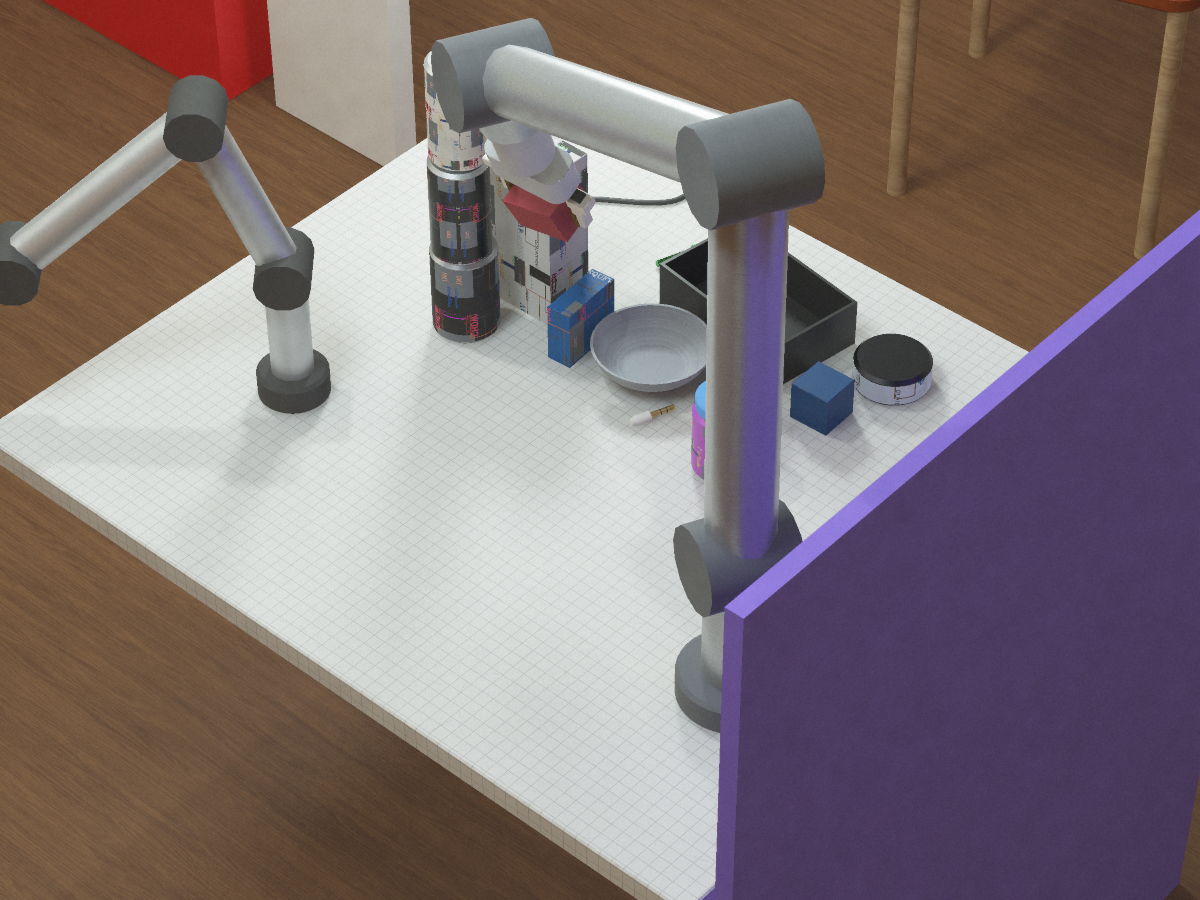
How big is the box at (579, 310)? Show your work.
Actual size ≈ 10.6 cm
Edge pixels: (550, 358), (602, 274)
Size in pixels = √((602 − 550)² + (358 − 274)²) = 99 px
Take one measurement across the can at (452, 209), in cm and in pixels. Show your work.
Actual size ≈ 6.4 cm
Edge pixels: (429, 211), (490, 208)
Size in pixels = √((490 − 429)² + (211 − 208)²) = 61 px
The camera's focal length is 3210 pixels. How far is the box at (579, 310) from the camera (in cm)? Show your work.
Depth = focal length × actual size / size in pixels = 3210 × 10.6 / 99 = 343.7 cm
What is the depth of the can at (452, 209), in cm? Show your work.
Depth = focal length × actual size / size in pixels = 3210 × 6.4 / 61 = 336.8 cm
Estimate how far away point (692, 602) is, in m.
2.993
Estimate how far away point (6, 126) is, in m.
4.900
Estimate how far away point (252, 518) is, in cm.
328.6
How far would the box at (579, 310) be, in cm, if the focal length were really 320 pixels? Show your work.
Depth = focal length × actual size / size in pixels = 320 × 10.6 / 99 = 34.3 cm
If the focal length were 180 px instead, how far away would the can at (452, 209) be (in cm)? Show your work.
Depth = focal length × actual size / size in pixels = 180 × 6.4 / 61 = 18.9 cm
